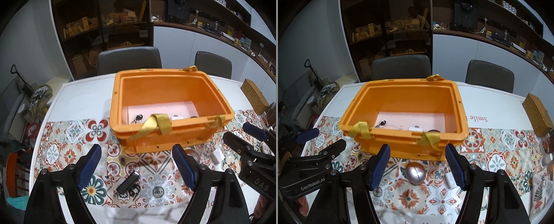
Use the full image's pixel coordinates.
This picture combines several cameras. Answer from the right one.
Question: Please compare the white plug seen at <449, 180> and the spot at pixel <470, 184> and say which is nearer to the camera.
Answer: The nearer one is the spot at pixel <470, 184>.

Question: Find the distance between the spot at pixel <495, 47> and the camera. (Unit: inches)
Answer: Depth: 23.5 inches.

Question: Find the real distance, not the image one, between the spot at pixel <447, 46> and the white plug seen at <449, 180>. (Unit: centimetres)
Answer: Estimated: 89.2 centimetres.

